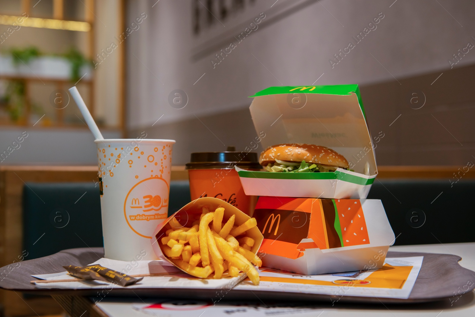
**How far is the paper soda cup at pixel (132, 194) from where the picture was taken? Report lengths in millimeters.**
Close to 694 mm.

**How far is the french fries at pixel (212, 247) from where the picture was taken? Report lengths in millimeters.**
Close to 606 mm.

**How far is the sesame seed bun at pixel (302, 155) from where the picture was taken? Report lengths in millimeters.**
Close to 703 mm.

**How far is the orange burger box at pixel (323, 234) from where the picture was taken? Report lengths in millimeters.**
Close to 662 mm.

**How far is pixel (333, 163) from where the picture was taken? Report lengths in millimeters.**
Close to 709 mm.

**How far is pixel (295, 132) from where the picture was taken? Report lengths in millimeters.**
Close to 806 mm.

